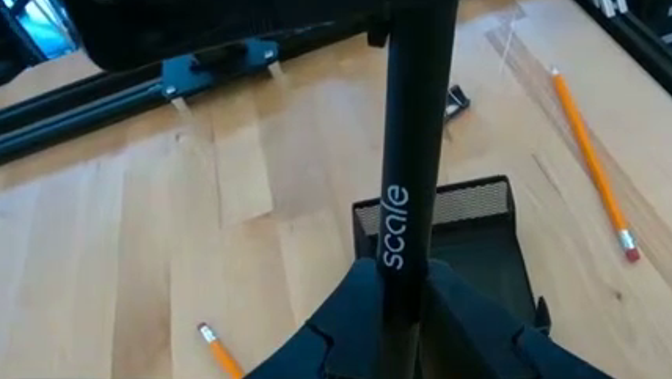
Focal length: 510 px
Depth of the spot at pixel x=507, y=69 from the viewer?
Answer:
0.457 m
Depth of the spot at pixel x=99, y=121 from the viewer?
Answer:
0.571 m
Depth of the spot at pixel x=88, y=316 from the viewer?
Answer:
0.418 m
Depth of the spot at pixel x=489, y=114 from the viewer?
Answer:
0.431 m
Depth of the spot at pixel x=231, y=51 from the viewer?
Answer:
0.550 m
